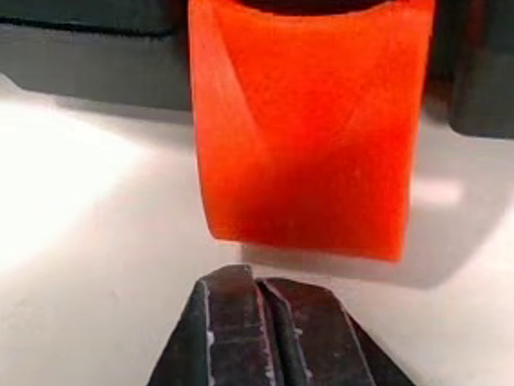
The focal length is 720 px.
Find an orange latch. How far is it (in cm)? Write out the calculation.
Location: (306, 100)
Edges: (193, 75), (419, 103)
Size in the image = sqrt((419 - 193)**2 + (103 - 75)**2) = 228 px
True size ~ 2.6 cm
Depth = focal length * true size / size in the image = 720 * 2.6 / 228 = 8.2 cm
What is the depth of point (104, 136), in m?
0.127
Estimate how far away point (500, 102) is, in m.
0.085
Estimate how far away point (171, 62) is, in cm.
9.2
